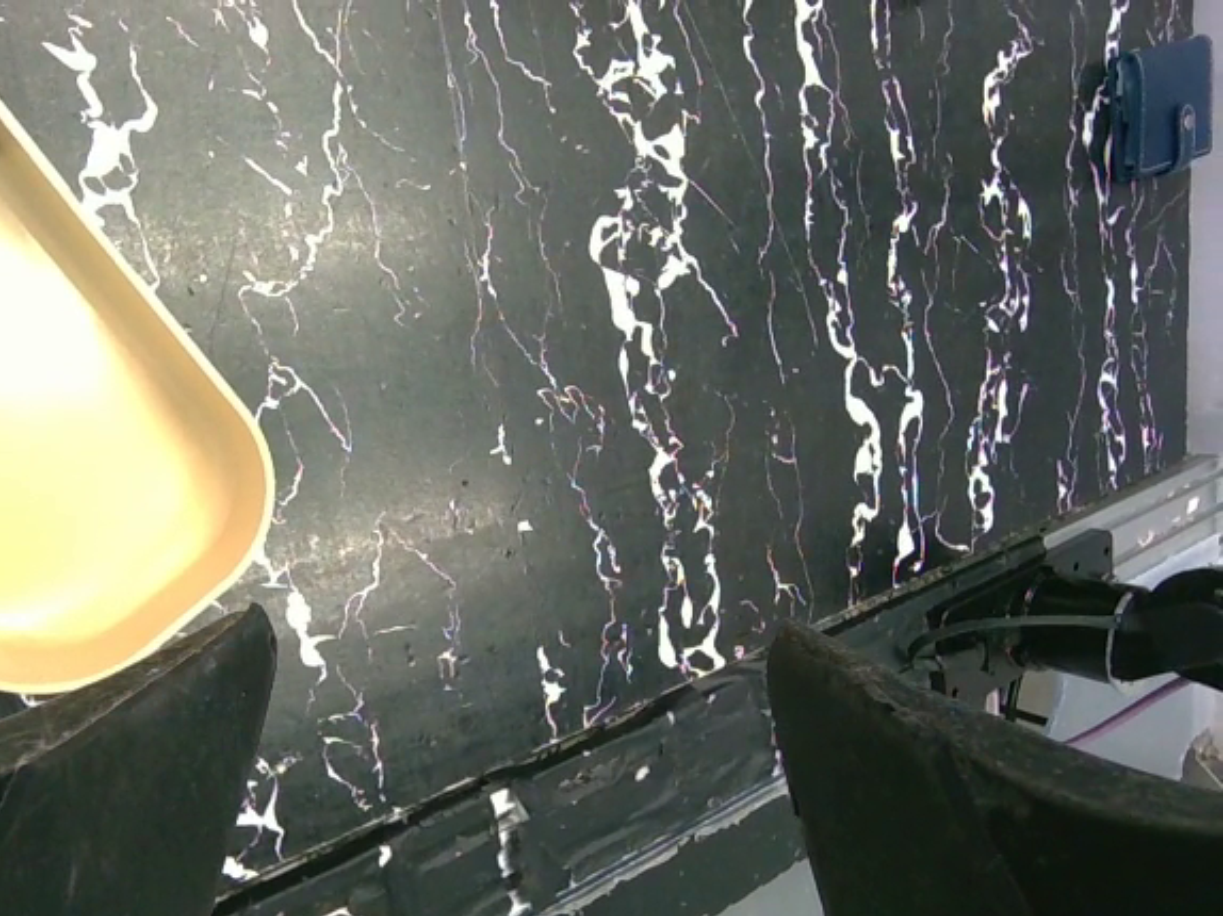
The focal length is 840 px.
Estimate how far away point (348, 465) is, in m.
0.302
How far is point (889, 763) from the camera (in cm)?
9.7
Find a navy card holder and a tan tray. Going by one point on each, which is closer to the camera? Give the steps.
Navy card holder: at (1164, 84), depth ~ 53.3 cm
Tan tray: at (64, 473), depth ~ 25.1 cm
Compare the depths: 25.1 < 53.3
Closer to the camera: tan tray
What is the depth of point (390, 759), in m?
0.324
